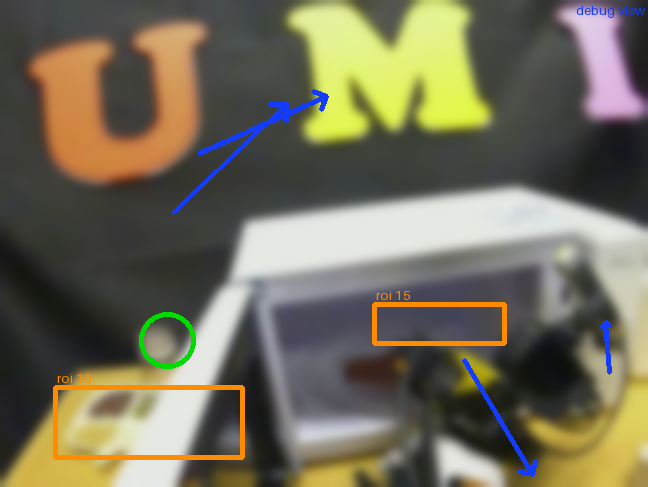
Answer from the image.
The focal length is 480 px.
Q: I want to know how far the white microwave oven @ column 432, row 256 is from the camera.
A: 14.9 inches
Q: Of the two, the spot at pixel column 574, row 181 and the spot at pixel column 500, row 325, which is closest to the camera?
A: The spot at pixel column 500, row 325
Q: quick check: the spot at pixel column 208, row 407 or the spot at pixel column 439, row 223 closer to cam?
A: The spot at pixel column 208, row 407
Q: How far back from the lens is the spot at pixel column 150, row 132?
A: 28.6 inches
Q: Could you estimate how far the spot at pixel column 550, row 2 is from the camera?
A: 31.0 inches
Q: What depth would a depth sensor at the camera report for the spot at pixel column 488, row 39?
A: 31.2 inches
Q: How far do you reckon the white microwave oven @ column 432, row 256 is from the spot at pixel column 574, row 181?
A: 25.0 inches
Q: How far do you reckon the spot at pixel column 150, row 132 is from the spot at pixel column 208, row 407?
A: 25.0 inches
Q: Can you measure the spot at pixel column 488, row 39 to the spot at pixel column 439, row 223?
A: 21.9 inches
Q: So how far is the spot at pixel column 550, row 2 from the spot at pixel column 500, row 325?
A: 30.8 inches
